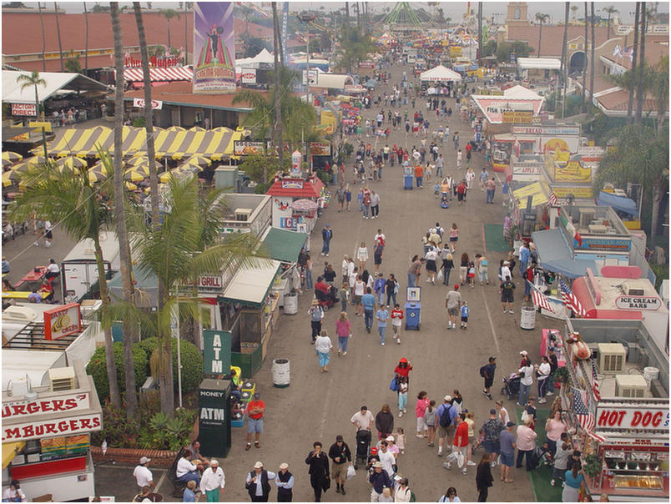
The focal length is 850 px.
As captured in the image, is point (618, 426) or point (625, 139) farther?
point (625, 139)

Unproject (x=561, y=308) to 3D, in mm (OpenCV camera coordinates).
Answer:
(5089, 1270, 19094)

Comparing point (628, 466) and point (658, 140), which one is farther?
point (658, 140)

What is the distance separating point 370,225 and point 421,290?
25.0ft

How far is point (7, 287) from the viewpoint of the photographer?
2267 centimetres

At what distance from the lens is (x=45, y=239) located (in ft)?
93.8

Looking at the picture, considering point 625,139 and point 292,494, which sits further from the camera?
point 625,139

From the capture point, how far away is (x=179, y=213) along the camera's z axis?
14.4 m

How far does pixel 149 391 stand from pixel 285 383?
3.02m

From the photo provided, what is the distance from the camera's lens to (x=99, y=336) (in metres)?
16.9

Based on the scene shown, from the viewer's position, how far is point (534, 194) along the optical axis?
89.8 ft

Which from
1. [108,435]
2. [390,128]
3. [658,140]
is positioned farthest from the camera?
[390,128]

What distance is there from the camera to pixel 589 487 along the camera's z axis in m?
12.6

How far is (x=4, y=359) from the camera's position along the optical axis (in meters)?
14.7

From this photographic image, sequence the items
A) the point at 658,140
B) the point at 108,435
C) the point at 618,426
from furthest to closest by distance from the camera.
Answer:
the point at 658,140
the point at 108,435
the point at 618,426

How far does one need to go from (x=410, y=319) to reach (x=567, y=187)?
9.46 meters

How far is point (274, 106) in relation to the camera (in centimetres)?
3438

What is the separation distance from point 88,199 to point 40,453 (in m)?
4.20

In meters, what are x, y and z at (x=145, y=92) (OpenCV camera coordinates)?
(-3.47, -2.92, 15.48)

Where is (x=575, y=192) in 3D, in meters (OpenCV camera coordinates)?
(7.60, -1.89, 26.83)

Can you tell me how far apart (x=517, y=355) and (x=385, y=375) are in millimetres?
3274

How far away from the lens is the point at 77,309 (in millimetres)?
16031

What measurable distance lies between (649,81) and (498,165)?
31.1ft
